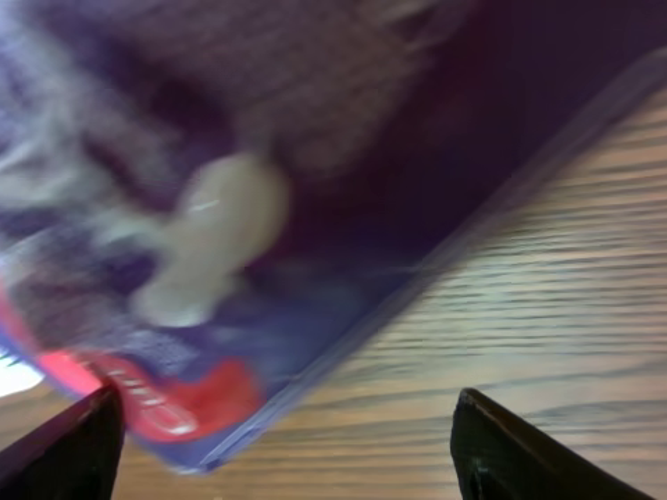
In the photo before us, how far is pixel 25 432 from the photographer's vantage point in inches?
8.33

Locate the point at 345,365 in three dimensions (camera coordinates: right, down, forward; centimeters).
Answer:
(0.3, 3.7, 14.3)

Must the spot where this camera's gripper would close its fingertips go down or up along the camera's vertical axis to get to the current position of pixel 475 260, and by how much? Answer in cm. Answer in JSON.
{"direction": "up", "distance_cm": 3.2}

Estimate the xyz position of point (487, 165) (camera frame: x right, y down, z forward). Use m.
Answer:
(0.033, -0.019, 0.103)

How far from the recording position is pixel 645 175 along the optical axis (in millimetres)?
100

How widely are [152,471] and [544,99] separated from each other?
21.3 centimetres

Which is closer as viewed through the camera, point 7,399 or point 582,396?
point 582,396

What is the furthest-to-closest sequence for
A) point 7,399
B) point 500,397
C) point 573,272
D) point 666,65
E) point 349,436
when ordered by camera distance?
point 7,399 → point 349,436 → point 500,397 → point 573,272 → point 666,65

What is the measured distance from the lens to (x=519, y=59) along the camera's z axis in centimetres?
9.2

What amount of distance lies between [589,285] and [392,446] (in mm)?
84

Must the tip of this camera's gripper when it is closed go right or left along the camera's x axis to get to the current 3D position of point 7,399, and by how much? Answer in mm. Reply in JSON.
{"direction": "left", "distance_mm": 145}

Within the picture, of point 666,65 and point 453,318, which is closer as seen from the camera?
point 666,65

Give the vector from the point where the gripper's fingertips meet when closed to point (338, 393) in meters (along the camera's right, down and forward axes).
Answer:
(0.012, 0.013, 0.056)

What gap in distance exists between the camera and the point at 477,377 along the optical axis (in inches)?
5.32

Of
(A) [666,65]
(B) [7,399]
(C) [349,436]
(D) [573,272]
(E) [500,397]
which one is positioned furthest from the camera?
(B) [7,399]

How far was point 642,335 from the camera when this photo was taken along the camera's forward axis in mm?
118

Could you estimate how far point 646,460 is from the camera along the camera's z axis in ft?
0.453

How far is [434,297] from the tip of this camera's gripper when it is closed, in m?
0.052

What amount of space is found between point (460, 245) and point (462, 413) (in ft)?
0.133

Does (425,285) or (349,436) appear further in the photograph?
(349,436)

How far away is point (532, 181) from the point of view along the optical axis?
4.11 inches

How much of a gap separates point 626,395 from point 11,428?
0.261 metres

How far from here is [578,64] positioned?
91 mm

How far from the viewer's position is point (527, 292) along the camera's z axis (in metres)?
0.118

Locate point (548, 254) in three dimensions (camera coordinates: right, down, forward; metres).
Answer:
(0.050, 0.001, 0.112)

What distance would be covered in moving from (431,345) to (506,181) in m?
0.052
